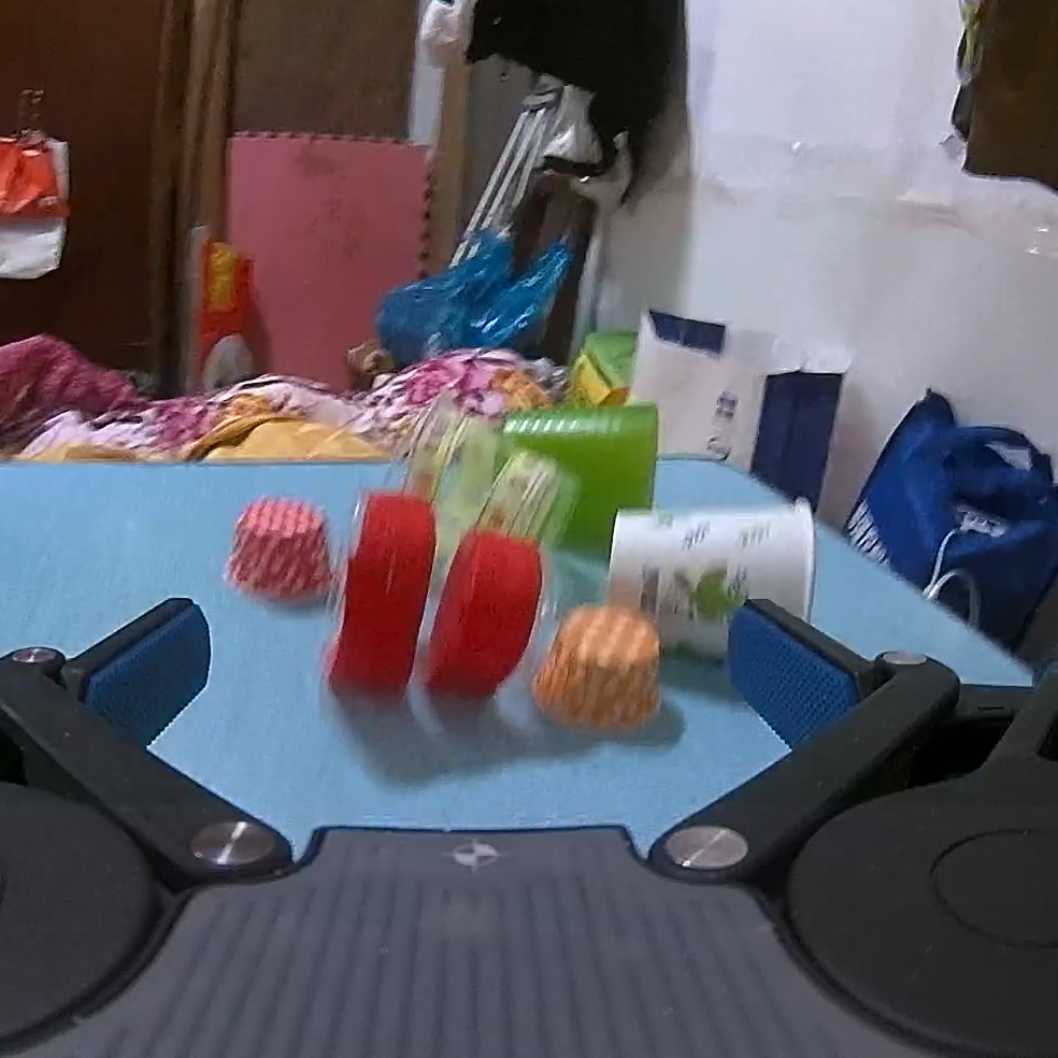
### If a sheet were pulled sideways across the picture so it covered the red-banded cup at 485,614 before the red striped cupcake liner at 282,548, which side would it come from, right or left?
right

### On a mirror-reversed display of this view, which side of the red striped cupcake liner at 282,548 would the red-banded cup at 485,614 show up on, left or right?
left

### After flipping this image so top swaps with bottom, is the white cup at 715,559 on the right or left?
right

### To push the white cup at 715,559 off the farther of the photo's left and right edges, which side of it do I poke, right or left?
right

